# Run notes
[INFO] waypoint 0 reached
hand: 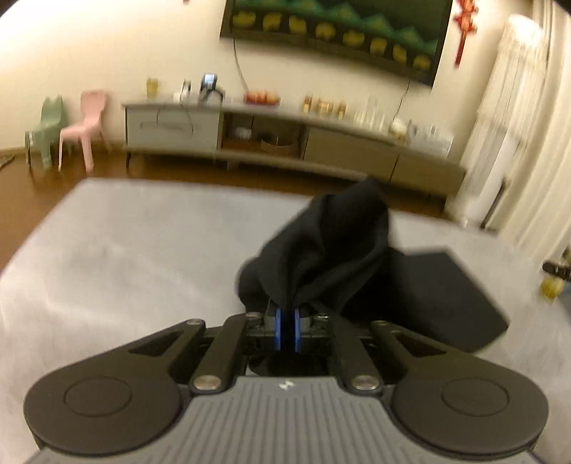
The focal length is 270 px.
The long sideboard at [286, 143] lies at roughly 1.60 m from the camera.
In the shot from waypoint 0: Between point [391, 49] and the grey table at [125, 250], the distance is 1.78 m.
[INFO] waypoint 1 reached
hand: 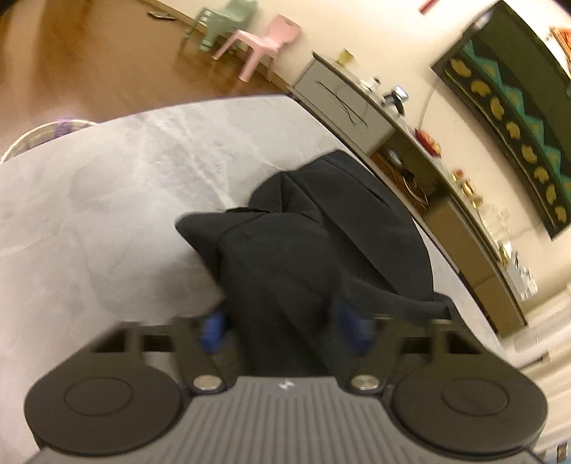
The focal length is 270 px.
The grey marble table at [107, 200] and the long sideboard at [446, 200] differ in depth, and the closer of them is the grey marble table.
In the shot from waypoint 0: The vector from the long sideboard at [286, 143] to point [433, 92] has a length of 1.17 m.
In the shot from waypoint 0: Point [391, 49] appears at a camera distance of 1.27 m.
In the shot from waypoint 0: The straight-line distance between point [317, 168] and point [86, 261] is 1.39 m.
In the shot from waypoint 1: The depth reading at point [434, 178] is 1.46 m.
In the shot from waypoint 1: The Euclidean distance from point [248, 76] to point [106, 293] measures 1.80 m.
